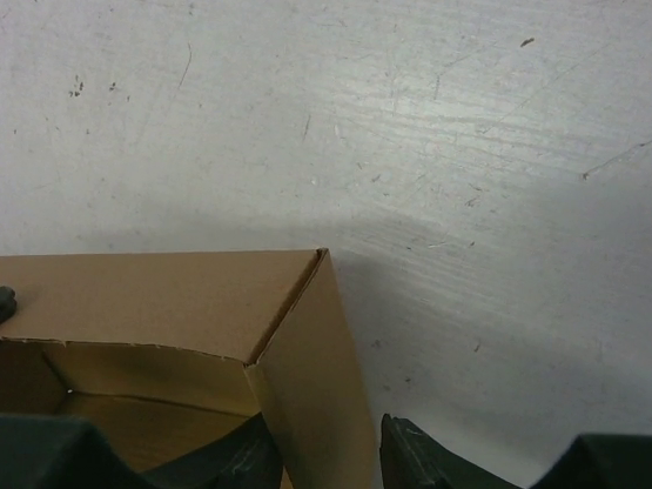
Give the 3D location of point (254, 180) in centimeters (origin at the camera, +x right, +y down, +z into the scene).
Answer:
(-3.0, -2.7, 19.3)

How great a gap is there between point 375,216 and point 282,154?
0.152 ft

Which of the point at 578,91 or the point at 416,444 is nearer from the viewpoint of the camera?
the point at 416,444

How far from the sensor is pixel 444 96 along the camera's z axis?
15.8 cm

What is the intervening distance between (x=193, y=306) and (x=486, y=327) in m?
0.10

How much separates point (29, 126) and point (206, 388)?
6.81 inches

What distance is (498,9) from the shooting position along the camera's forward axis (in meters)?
0.15

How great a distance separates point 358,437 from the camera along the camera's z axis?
0.17 meters

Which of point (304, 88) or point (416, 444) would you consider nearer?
point (416, 444)

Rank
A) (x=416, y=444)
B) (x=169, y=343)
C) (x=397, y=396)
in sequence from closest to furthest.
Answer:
1. (x=416, y=444)
2. (x=169, y=343)
3. (x=397, y=396)

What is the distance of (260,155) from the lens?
0.19 meters

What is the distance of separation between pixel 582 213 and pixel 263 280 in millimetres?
102

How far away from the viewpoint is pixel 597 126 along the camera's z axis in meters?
0.14

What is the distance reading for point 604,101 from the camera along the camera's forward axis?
13.8 cm

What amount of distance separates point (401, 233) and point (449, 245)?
18mm

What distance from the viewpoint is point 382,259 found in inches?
6.83

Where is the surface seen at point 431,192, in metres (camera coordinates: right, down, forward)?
(0.038, -0.019, 0.163)

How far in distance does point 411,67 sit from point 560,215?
0.234 ft

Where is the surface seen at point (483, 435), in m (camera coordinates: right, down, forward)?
(0.056, 0.068, 0.164)

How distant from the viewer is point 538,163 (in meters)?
0.15

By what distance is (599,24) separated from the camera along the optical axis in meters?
0.14

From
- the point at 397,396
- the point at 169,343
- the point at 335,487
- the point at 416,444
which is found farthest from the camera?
the point at 397,396
